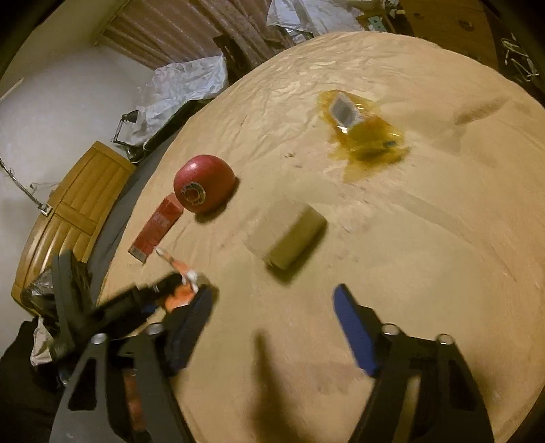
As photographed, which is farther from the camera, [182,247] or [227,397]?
[182,247]

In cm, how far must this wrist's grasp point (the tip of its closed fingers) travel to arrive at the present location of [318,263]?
3.3

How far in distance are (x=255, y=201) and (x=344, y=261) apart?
11.5 centimetres

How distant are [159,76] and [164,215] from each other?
2.263 m

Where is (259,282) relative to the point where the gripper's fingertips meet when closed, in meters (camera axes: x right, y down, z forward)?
(-0.012, 0.001, 0.024)

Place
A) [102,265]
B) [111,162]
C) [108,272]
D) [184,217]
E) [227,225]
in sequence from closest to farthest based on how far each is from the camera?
[227,225], [184,217], [108,272], [102,265], [111,162]

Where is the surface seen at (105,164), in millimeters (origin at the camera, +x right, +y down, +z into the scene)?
(-1413, -574, 1272)

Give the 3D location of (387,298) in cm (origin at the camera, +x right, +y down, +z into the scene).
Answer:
(6.1, 3.5, 9.5)

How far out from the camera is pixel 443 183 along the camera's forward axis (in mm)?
99

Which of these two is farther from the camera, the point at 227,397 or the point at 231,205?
the point at 231,205

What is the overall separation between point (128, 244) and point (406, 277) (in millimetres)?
595

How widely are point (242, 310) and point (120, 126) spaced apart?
2.120m

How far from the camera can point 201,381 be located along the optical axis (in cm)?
13.2

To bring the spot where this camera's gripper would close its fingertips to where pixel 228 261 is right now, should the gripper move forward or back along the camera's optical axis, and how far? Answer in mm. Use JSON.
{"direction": "forward", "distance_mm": 55}

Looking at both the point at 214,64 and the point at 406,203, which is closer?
the point at 406,203

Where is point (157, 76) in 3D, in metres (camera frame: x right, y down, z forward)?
(-1.234, -1.662, 1.502)

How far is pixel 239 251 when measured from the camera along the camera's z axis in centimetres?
18.3

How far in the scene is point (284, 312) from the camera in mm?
129

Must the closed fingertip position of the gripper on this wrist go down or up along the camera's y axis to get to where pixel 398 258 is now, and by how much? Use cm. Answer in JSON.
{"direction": "up", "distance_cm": 2.2}

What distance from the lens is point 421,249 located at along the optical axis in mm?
94

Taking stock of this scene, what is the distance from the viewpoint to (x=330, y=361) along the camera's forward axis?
0.314 ft

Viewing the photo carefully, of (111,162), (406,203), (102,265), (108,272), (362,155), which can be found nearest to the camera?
(406,203)

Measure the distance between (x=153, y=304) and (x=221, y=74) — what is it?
6.481ft

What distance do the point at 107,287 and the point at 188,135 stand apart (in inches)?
25.41

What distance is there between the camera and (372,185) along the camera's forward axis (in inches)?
5.31

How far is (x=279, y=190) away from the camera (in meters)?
0.195

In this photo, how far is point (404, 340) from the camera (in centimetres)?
6.2
